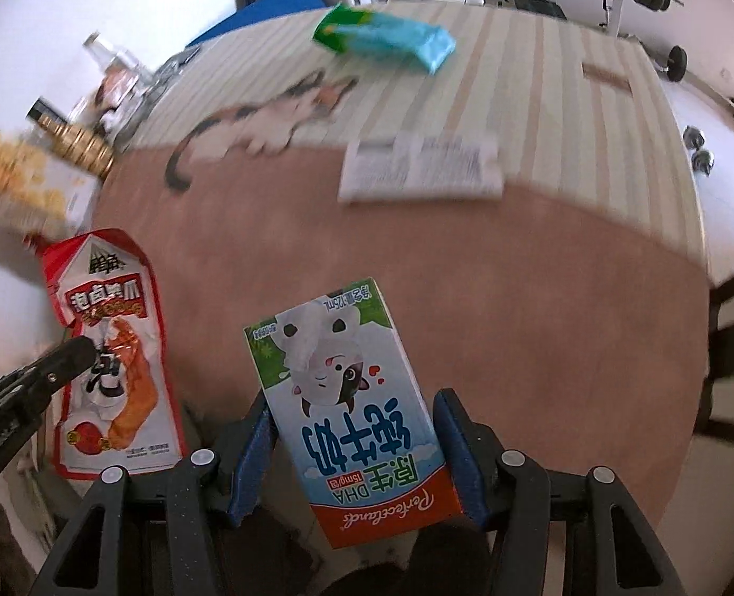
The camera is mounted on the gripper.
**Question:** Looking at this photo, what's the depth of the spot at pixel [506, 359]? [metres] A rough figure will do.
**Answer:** 0.19 metres from the camera.

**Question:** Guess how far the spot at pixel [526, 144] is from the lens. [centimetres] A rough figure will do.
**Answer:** Around 23 centimetres.

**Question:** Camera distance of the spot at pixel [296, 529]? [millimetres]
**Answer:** 206 millimetres, roughly.

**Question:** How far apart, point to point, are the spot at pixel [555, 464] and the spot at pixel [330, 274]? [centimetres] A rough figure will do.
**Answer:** approx 21 centimetres

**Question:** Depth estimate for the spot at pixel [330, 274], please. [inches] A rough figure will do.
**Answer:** It's roughly 9 inches from the lens.

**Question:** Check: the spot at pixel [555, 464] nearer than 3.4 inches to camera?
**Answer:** no

